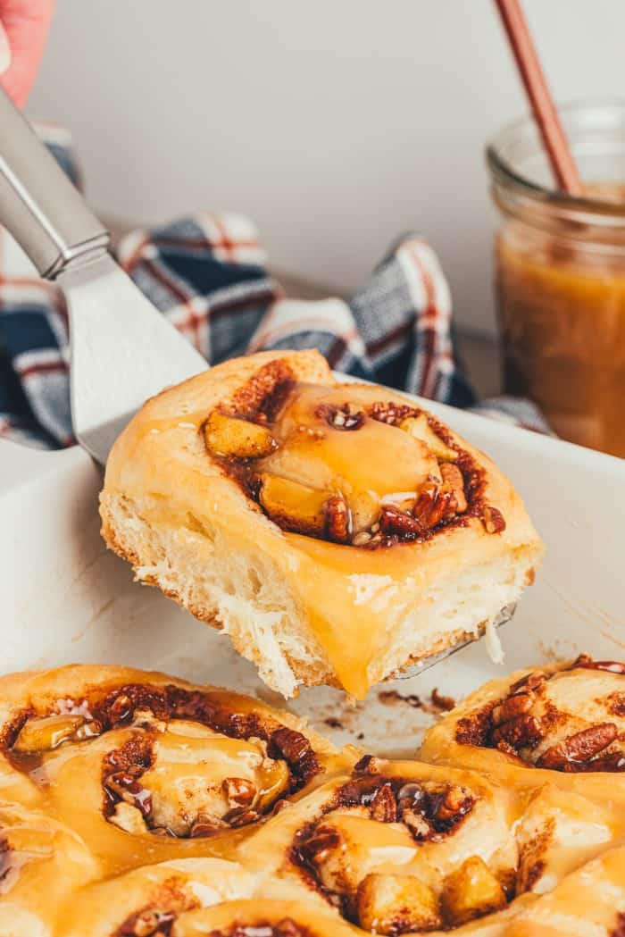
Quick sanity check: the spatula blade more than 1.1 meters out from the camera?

No

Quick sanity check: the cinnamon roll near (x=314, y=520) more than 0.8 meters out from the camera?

No

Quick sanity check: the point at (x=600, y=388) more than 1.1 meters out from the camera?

No

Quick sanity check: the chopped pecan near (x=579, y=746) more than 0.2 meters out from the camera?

Yes

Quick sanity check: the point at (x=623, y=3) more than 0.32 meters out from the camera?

Yes

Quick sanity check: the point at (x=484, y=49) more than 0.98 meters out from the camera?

No

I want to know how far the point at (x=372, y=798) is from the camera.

The depth is 0.367 meters.

